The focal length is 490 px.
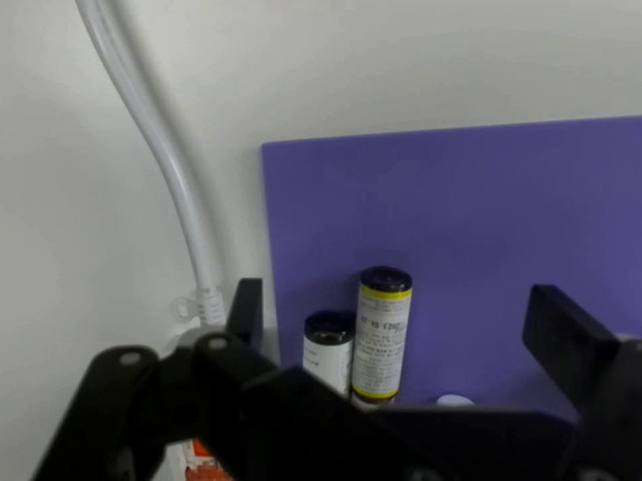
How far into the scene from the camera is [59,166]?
0.225m

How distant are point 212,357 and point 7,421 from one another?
0.778 ft

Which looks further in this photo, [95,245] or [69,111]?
[95,245]

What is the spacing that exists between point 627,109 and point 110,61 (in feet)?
0.724

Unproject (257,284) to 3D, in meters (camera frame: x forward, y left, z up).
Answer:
(0.151, 0.020, -0.014)

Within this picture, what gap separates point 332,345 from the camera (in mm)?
227

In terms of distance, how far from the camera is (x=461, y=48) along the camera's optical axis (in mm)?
209

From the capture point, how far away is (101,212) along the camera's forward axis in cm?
23.2

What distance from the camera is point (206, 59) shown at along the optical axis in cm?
21.1

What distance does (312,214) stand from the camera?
231 millimetres

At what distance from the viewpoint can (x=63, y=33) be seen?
207mm

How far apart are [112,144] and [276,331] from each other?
120 mm

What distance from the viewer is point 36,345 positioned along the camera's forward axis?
25.6cm

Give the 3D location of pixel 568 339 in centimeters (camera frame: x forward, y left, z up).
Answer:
(13.7, -6.8, -2.7)

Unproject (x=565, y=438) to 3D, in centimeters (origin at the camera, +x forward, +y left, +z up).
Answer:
(8.8, -4.3, -3.5)

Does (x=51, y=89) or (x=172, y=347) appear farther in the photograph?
(x=172, y=347)

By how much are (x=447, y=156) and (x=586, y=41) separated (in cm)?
7.1

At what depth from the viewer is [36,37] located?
0.680 feet

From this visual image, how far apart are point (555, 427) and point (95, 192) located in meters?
0.211

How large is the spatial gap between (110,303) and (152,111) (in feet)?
0.334
